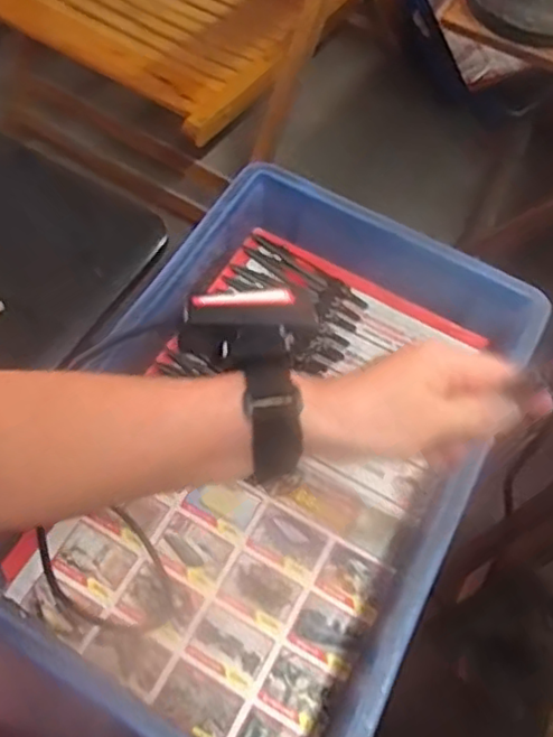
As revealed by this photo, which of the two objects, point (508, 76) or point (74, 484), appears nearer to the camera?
point (74, 484)

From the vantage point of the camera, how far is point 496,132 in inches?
52.24

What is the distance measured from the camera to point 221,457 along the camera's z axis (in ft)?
1.136

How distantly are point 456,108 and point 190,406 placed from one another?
1.221m

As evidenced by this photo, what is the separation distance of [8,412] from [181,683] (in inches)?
10.79

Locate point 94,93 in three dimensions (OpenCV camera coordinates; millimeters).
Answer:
(-358, -540, 1356)

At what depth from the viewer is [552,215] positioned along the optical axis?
1082 millimetres

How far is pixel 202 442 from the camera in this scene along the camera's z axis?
33.8 cm

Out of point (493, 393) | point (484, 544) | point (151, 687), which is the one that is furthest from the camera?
point (484, 544)

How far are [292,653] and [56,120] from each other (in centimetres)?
117.5

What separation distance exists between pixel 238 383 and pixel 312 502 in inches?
9.61

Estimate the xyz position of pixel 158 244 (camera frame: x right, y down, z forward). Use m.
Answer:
(-0.104, -0.109, 0.615)

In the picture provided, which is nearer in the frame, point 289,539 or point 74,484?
point 74,484

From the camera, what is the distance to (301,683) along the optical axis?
49.9 cm

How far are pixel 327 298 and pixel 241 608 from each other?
282 millimetres

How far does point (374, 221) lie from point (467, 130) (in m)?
0.853

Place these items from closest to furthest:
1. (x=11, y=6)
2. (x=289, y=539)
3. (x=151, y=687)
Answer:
(x=151, y=687) → (x=289, y=539) → (x=11, y=6)

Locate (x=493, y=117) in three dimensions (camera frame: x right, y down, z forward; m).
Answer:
(0.409, -0.476, 1.328)

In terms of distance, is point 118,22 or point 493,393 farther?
point 118,22

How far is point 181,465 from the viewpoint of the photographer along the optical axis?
0.343 meters

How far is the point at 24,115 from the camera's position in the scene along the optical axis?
53.69 inches

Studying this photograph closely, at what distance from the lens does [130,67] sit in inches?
39.61

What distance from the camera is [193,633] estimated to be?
51.3 centimetres
